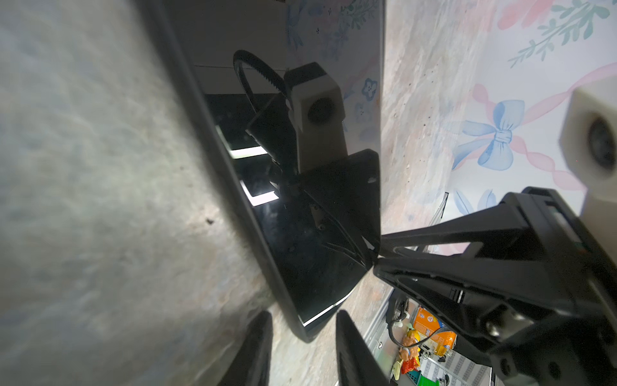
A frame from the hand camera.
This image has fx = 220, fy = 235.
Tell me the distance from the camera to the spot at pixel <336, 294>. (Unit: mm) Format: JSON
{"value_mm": 122}
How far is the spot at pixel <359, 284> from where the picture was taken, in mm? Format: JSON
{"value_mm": 189}
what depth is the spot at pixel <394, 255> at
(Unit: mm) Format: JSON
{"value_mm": 150}
